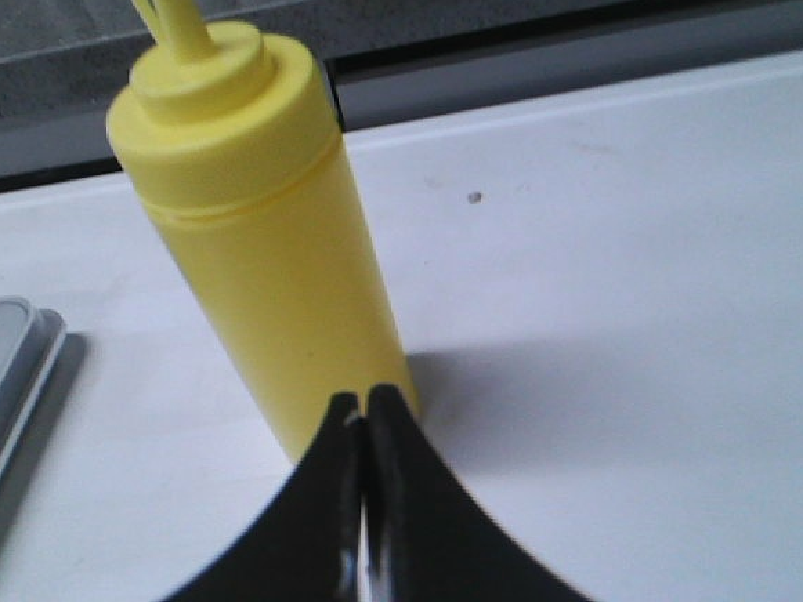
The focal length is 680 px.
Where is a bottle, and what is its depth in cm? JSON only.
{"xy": [225, 136], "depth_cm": 17.5}
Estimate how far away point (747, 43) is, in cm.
43.3
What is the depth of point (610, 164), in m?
0.388
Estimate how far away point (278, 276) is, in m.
0.205
